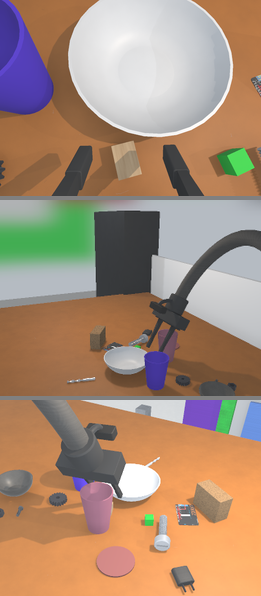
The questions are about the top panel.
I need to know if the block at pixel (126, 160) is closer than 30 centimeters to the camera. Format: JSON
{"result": true}

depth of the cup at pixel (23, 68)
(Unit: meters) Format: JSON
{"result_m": 0.137}

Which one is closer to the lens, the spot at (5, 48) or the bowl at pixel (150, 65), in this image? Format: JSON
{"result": "spot at (5, 48)"}

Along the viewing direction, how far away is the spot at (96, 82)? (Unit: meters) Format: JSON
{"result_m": 0.216}

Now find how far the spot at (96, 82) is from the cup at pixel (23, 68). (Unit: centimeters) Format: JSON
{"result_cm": 8.9}

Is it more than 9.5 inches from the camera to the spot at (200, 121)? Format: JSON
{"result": false}

